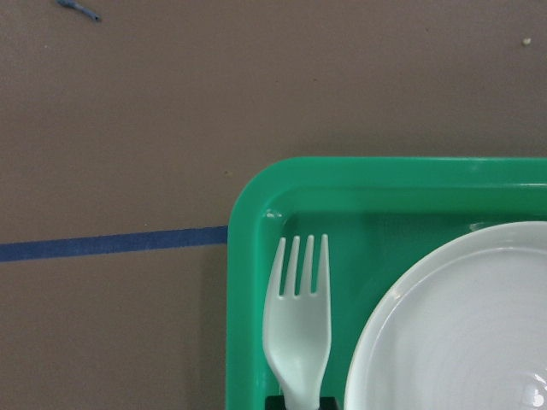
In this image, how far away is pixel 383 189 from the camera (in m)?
0.185

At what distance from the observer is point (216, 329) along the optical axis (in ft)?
0.705

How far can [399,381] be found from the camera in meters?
0.193

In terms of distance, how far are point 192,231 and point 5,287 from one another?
10.7 cm

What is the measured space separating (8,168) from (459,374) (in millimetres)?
265

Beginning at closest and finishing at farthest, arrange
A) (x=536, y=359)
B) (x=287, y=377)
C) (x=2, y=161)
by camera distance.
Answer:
(x=287, y=377) → (x=536, y=359) → (x=2, y=161)

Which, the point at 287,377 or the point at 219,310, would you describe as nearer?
the point at 287,377

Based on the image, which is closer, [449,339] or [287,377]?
[287,377]

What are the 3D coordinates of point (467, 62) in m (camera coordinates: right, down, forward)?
(0.105, -0.078, 0.215)

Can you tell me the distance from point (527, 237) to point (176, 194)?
178 millimetres

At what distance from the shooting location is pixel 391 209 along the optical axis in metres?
0.204

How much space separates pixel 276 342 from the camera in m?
0.150

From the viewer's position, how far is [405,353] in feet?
0.635

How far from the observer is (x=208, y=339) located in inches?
8.46

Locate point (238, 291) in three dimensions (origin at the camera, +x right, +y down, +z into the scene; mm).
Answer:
(-16, 39, 181)

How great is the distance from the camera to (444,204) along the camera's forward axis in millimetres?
198

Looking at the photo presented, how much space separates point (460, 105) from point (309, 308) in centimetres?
14.0

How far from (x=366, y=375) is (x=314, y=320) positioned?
56 millimetres

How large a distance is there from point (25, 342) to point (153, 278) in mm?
78

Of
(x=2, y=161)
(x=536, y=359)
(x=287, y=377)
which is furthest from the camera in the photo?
(x=2, y=161)

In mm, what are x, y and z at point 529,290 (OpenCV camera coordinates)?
(124, 41, 192)

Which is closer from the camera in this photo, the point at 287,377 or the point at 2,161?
the point at 287,377

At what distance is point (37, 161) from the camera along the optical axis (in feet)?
0.736
